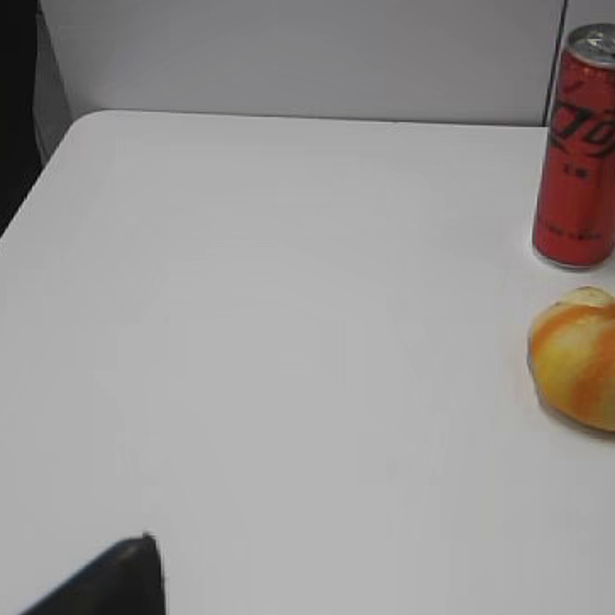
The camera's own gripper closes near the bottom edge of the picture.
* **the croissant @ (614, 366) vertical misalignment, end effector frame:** Down 64 mm.
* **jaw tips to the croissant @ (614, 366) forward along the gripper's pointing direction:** 287 mm.
